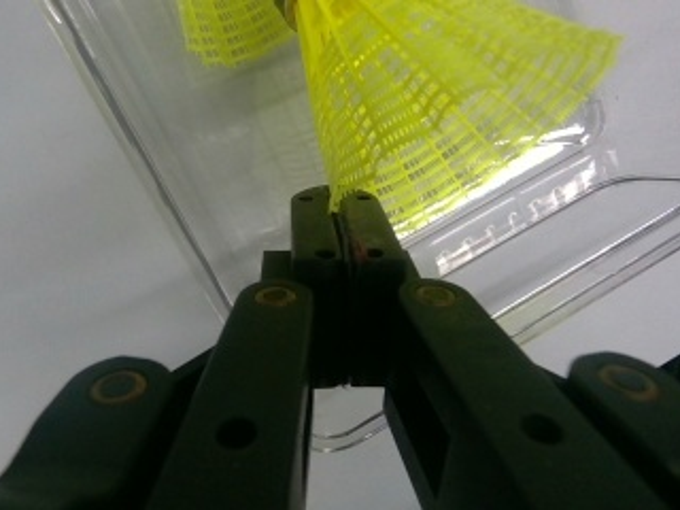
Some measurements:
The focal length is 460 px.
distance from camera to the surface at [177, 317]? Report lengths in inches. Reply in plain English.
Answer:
From where the picture was taken, the surface at [177, 317] is about 6.0 inches away.
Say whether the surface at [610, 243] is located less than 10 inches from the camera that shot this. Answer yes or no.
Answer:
yes
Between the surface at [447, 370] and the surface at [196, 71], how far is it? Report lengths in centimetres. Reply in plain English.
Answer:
Going straight from the surface at [196, 71] to the surface at [447, 370] covers 11.9 centimetres.
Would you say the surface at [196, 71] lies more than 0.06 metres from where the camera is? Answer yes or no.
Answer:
yes
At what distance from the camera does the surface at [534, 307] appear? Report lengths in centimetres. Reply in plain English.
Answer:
From the lens, the surface at [534, 307] is about 19.7 centimetres away.
